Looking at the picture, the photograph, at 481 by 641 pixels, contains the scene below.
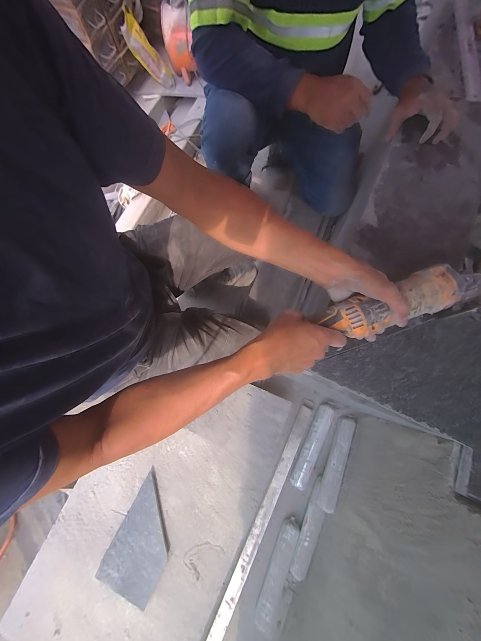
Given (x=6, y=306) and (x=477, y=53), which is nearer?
(x=6, y=306)

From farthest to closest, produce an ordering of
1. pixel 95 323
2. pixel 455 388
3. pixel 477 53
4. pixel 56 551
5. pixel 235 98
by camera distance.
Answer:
1. pixel 56 551
2. pixel 477 53
3. pixel 235 98
4. pixel 455 388
5. pixel 95 323

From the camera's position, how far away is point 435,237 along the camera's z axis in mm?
487

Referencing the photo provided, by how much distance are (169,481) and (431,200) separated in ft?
3.441

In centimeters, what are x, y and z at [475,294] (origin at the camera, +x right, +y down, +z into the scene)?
(38.4, -4.3, 38.0)

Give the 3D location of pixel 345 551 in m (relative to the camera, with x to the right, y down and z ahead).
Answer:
(0.256, 0.561, 0.564)

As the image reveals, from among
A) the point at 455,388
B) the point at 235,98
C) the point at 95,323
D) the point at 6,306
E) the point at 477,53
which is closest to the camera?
the point at 6,306

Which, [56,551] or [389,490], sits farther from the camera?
[56,551]

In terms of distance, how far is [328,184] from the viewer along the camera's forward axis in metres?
0.720

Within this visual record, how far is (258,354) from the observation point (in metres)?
0.307

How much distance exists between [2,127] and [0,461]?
9.00 inches

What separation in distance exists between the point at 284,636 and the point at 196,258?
1032mm

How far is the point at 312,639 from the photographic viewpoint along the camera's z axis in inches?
21.69

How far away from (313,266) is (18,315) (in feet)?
1.120

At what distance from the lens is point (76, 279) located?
0.219m

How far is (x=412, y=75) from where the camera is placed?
1.815ft

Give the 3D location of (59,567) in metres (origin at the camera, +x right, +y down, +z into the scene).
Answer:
(-0.564, 0.770, 0.724)

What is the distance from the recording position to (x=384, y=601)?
1.398ft

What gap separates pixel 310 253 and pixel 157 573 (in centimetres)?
97.0

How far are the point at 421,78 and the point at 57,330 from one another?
86.0cm

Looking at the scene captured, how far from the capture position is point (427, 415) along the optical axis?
401 mm

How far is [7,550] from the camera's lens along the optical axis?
5.094 ft

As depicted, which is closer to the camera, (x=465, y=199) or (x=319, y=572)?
(x=465, y=199)
